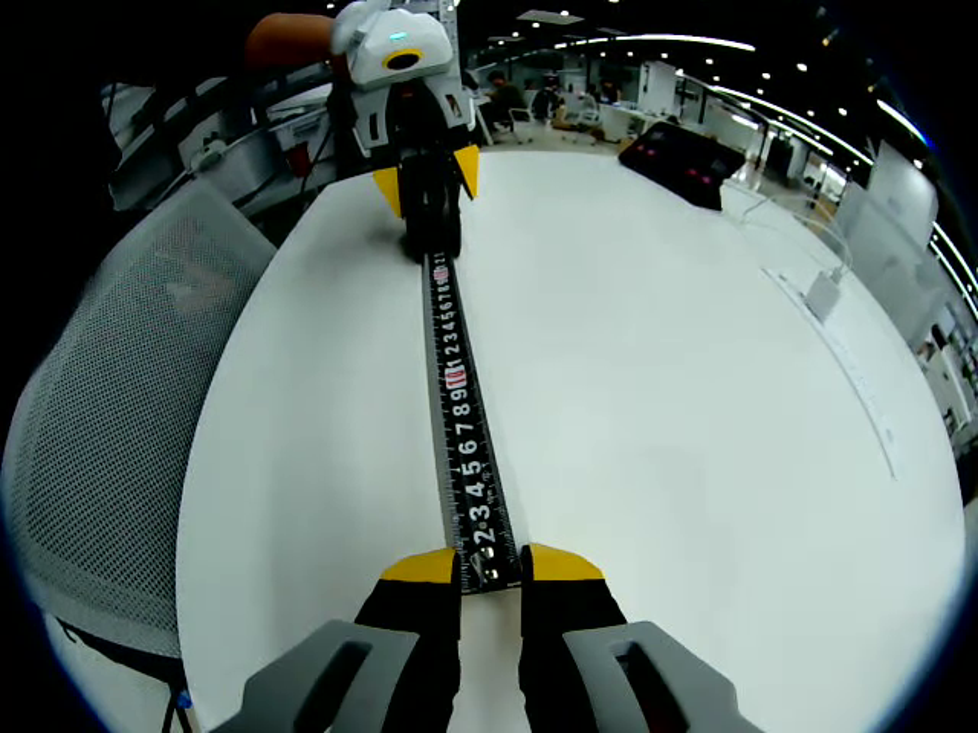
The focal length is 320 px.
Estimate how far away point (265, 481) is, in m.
0.137
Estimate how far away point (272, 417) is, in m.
0.161
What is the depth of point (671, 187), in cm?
39.1
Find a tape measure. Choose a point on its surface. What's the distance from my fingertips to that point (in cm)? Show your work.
Where the fingertips would meet: pixel (501, 537), depth ≈ 12.5 cm
Tape measure: pixel (474, 503), depth ≈ 12.6 cm
Ahead = object depth - fingertip depth = 12.6 - 12.5 = 0.1 cm
Right of the fingertips ≈ -1.1 cm
Down from the fingertips ≈ -1.5 cm
Straight-line distance = sqrt(ahead^2 + right^2 + down^2) = sqrt(0.1^2 + (-1.1)^2 + (-1.5)^2) = 1.9 cm
